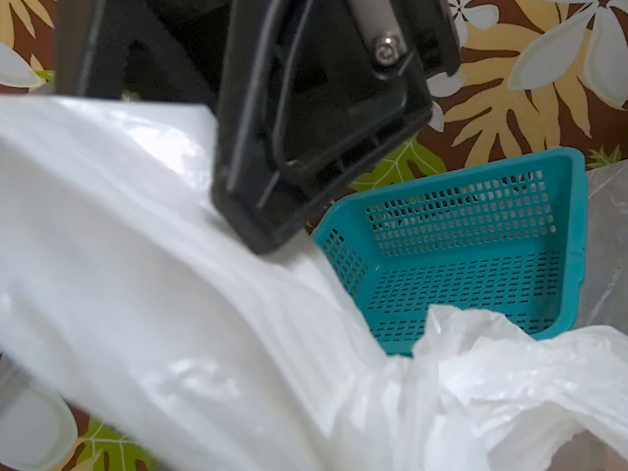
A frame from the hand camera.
**The spot at column 466, row 159 or the spot at column 296, row 4: which one is farther away from the camera?**
spot at column 466, row 159

**At what distance from the camera does the spot at column 244, row 97 appear, in inches?**
3.2

**Please report the distance between the lens and the spot at column 500, row 260. (in inches)**
22.3

**please estimate depth for the spot at column 424, row 268
(in inches)**
25.1

**Roughly how far is the spot at column 296, row 4 from the spot at column 244, row 97 in the actual scene, in inches?**
1.0

